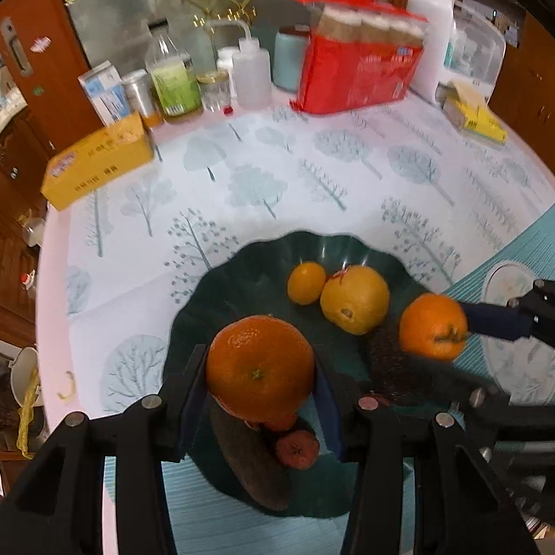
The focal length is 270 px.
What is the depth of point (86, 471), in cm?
4.8
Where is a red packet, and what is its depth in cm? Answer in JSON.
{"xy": [361, 73], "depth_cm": 29.1}
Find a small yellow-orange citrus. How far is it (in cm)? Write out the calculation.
Position in the image: (306, 283)
Edges: (296, 303), (315, 262)
Size in the image = √((315 − 296)² + (303 − 262)²) = 45 px
Real size ≈ 3.8 cm
Depth = focal length × real size / size in the image = 270 × 3.8 / 45 = 22.8 cm
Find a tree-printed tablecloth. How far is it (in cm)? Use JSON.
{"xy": [300, 173], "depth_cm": 30.6}
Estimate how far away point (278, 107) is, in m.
0.383
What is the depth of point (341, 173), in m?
0.303
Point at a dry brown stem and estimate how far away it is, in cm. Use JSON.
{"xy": [450, 337], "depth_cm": 10.1}
